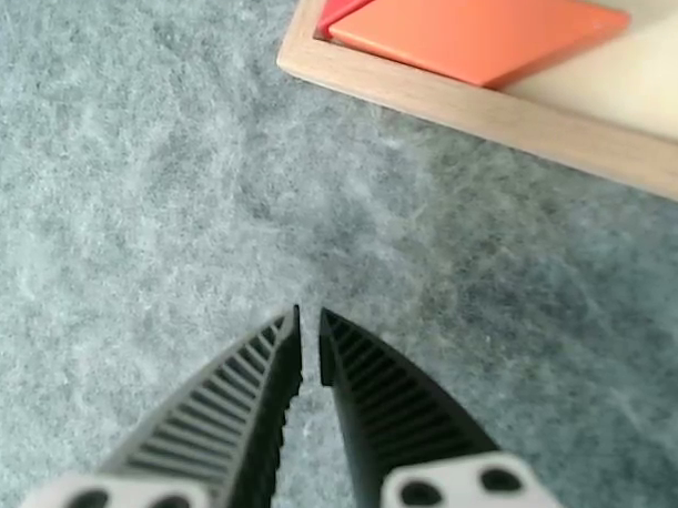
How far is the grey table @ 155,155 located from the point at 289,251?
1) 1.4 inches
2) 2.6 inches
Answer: 2
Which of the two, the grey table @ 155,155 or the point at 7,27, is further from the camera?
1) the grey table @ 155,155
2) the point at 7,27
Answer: 2
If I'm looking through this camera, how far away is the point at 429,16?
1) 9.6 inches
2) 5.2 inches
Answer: 2
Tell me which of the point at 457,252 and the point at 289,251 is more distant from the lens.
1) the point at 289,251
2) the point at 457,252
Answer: 1
